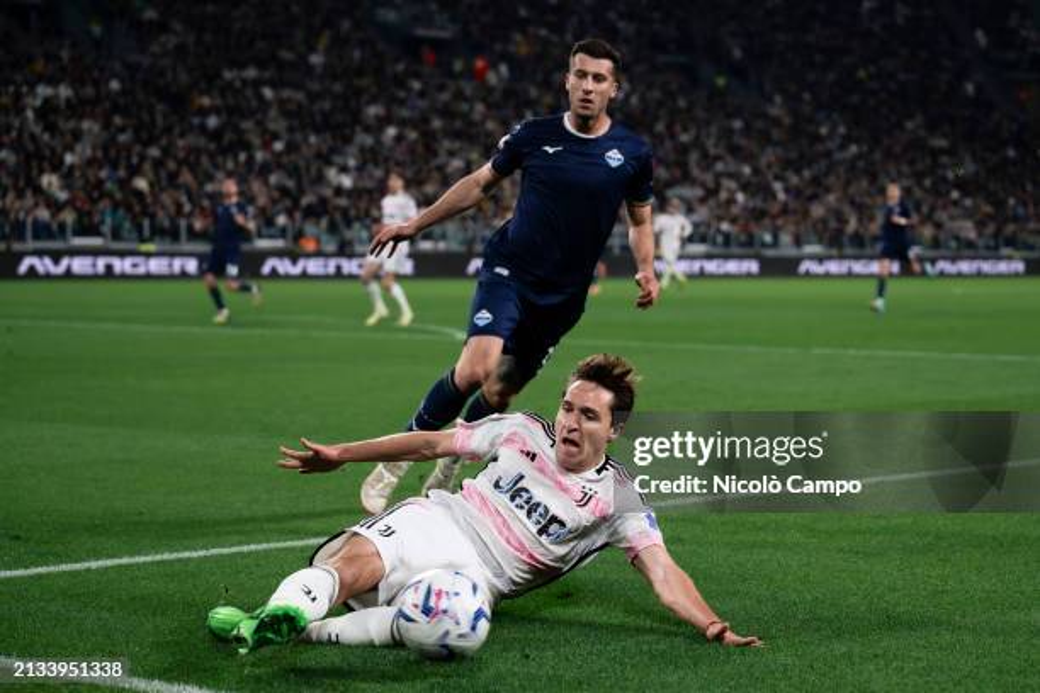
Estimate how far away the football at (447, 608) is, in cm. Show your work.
Edges: (394, 613), (491, 613)
True size ~ 32.9 cm
Apparent size = 491 - 394 = 97 px
Focal length ~ 1550 px
Depth = focal length * true size / apparent size = 1550 * 32.9 / 97 = 525.7 cm
